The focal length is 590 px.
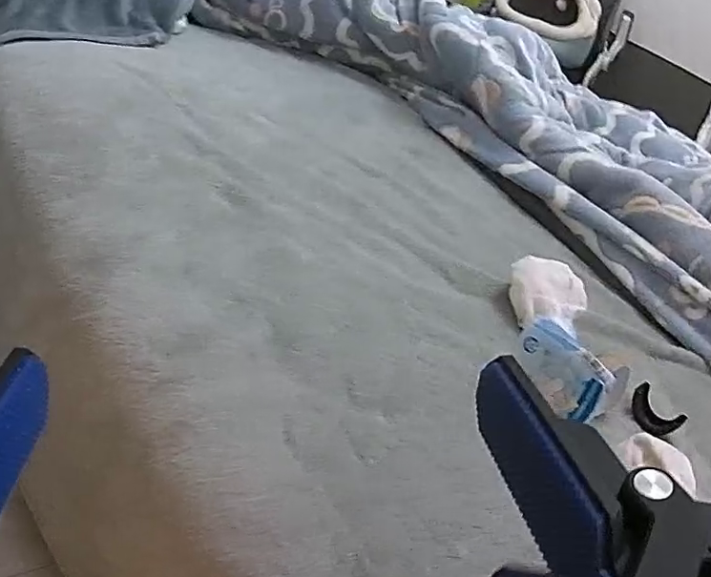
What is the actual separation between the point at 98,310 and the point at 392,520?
24.2 centimetres

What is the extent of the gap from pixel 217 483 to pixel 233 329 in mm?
111

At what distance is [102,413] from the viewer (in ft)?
1.173

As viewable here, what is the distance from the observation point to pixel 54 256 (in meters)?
0.426

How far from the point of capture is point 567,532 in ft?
0.275

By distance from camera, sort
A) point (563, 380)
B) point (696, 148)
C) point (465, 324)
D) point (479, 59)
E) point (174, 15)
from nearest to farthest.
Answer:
point (563, 380) → point (465, 324) → point (479, 59) → point (174, 15) → point (696, 148)

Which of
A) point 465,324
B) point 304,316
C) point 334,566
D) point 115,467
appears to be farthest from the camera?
point 465,324

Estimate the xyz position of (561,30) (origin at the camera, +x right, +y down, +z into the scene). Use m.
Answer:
(0.760, -0.870, 1.841)

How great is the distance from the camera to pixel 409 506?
0.998 feet

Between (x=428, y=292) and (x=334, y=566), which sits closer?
(x=334, y=566)

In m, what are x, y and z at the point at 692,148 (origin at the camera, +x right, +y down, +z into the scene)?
(0.720, -0.258, 1.065)

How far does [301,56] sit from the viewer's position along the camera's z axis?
101.0 centimetres

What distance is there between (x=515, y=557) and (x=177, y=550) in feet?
0.608

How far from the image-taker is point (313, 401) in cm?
35.0

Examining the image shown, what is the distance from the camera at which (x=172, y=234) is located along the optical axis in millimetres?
442

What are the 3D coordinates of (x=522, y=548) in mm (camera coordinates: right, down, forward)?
(96, 145, 295)

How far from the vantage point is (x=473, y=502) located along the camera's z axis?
31.5 centimetres

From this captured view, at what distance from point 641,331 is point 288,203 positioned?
375mm

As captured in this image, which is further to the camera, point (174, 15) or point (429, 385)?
point (174, 15)

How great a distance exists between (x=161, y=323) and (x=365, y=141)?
0.437m

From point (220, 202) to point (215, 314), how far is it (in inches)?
5.78

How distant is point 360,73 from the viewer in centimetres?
102.4

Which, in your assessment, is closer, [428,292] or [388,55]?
[428,292]
